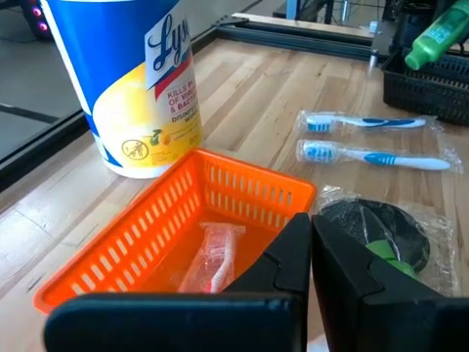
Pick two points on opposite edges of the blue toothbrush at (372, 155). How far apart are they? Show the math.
True size: about 16.0 cm
Edge pixels: (298, 150), (442, 160)
Apparent size = sqrt((442 - 298)^2 + (160 - 150)^2) = 144 px
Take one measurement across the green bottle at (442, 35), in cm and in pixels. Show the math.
True size: about 3.4 cm
Edge pixels: (431, 24), (451, 44)
Apparent size = sqrt((451 - 431)^2 + (44 - 24)^2) = 28 px
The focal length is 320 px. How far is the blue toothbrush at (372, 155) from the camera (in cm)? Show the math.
Distance from the camera = focal length * true size / apparent size = 320 * 16.0 / 144 = 35.6 cm
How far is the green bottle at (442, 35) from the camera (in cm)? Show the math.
Distance from the camera = focal length * true size / apparent size = 320 * 3.4 / 28 = 38.9 cm
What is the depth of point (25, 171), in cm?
31.5
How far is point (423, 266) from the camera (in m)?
0.252
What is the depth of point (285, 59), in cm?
56.4
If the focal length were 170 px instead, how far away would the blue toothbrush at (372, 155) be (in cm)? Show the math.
Distance from the camera = focal length * true size / apparent size = 170 * 16.0 / 144 = 18.9 cm
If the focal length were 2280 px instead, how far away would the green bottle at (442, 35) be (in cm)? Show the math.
Distance from the camera = focal length * true size / apparent size = 2280 * 3.4 / 28 = 276.9 cm
